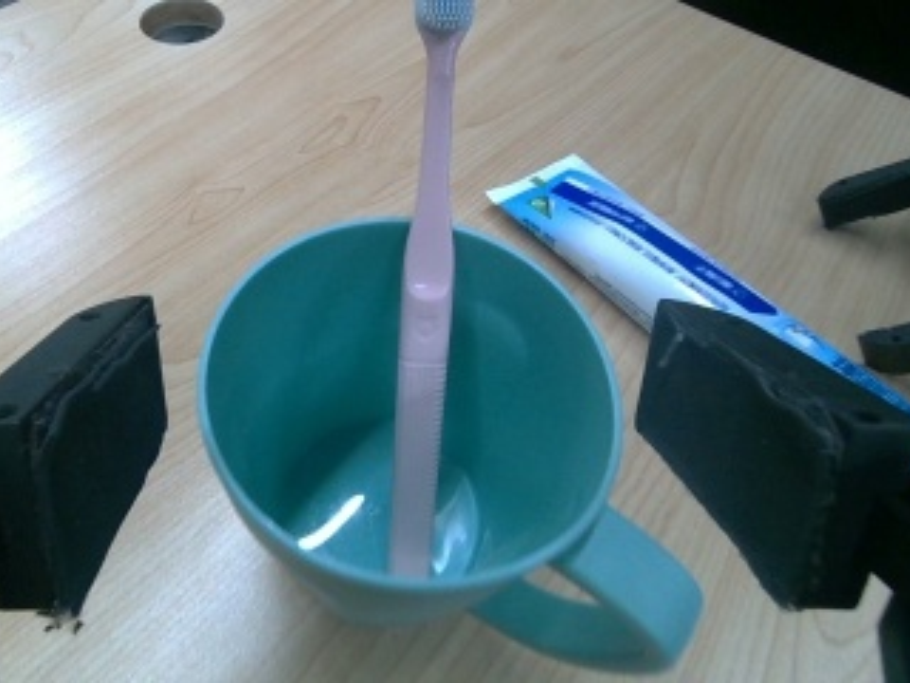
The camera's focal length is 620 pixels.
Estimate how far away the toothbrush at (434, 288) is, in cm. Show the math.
Actual size ≈ 1.1 cm
Edges: (404, 287), (452, 289)
Size in pixels = sqrt((452 - 404)^2 + (289 - 287)^2) = 48 px
Depth = focal length * actual size / size in pixels = 620 * 1.1 / 48 = 14.2 cm
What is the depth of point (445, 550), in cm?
19.9
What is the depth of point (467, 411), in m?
0.190
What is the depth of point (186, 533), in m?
0.206
